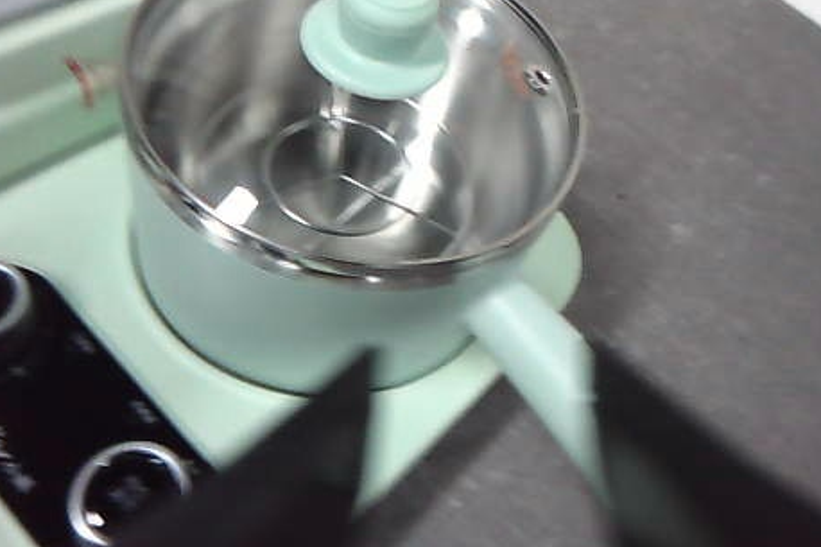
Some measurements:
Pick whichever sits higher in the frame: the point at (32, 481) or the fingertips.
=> the fingertips
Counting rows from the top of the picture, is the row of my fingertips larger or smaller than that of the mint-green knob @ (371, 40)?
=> larger
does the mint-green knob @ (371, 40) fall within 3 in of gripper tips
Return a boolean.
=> false
